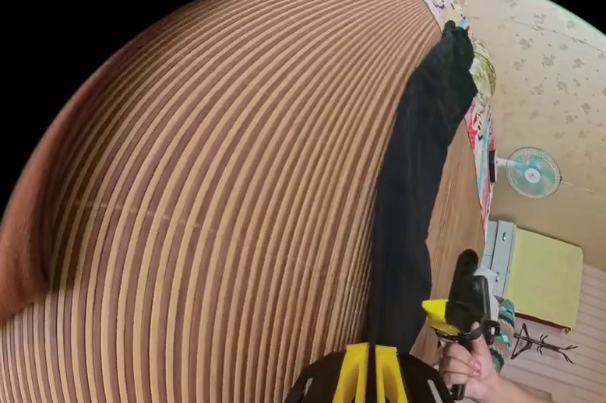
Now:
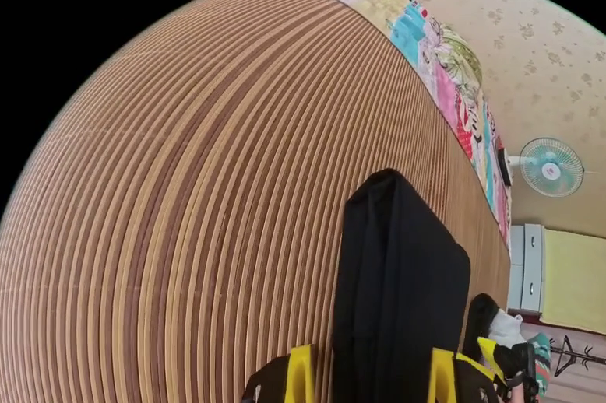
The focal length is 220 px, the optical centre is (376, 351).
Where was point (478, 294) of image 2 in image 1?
[463, 252]
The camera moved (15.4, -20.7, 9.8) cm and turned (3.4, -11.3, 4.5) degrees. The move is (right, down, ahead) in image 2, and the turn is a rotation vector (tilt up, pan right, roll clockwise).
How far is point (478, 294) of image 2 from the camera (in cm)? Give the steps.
In image 1: (463, 252)
Lens distortion: too large to triangulate
Estimated depth ~ 59.2 cm
